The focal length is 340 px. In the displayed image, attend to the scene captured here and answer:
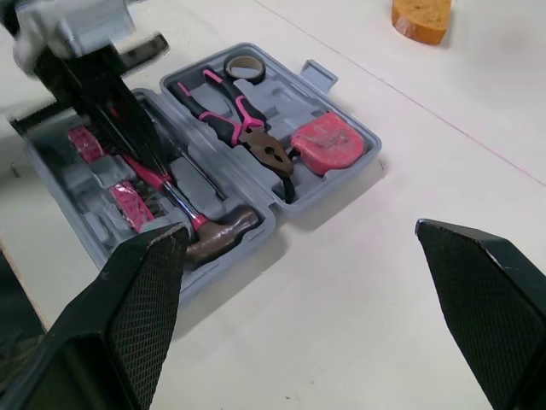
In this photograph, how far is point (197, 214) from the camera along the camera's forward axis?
25.2 cm

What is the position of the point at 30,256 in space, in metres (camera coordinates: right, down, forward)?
(-0.183, 0.037, 0.246)

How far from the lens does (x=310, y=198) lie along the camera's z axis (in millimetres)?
262

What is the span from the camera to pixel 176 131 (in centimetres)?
29.6

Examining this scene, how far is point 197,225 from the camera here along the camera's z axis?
24.6 cm

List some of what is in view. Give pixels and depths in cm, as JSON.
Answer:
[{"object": "brown-headed hammer", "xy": [223, 230], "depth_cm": 24.3}, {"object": "pink tape measure", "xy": [326, 143], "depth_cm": 29.1}]

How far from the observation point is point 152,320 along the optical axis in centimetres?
7.3

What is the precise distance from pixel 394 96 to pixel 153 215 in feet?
0.91

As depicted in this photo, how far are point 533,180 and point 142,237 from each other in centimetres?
35.7

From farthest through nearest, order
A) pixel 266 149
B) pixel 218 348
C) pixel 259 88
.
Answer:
1. pixel 259 88
2. pixel 266 149
3. pixel 218 348

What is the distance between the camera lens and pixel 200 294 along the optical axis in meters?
0.23

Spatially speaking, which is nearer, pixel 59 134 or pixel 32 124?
pixel 32 124

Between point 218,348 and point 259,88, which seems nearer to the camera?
point 218,348

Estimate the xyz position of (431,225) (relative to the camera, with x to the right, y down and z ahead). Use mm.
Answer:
(44, 5, 94)

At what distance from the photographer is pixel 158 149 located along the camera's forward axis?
10.15 inches

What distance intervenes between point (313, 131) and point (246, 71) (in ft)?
0.38

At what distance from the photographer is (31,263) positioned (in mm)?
243

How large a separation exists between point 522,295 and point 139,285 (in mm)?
73
